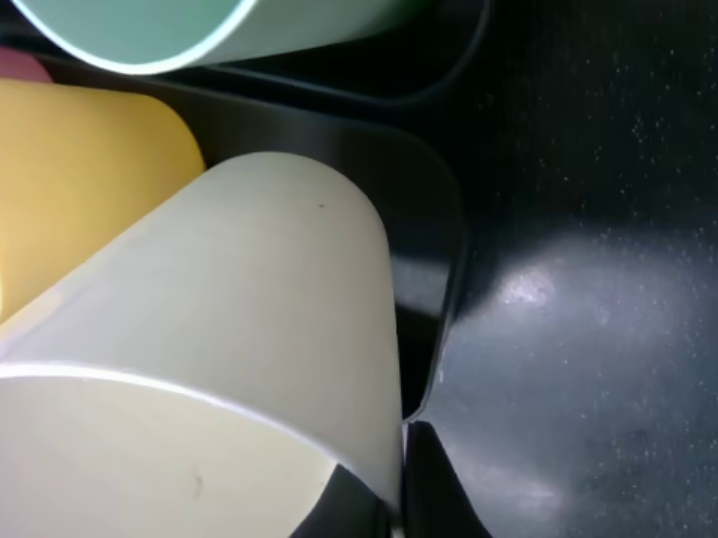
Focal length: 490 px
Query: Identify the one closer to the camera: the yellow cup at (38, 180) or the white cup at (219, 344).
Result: The white cup.
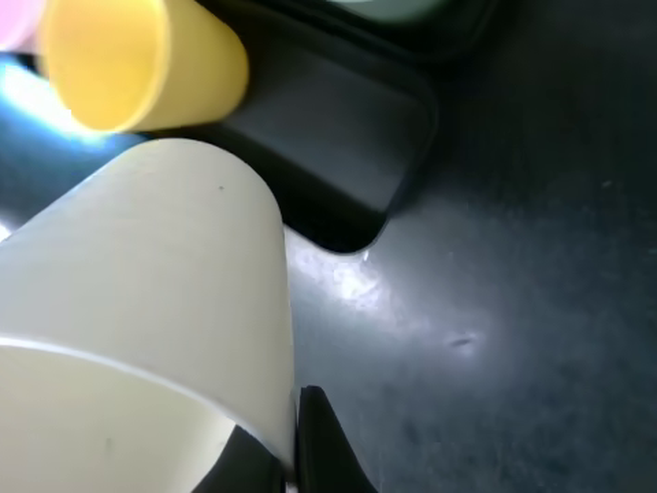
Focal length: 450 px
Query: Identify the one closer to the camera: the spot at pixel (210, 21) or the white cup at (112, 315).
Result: The white cup at (112, 315).
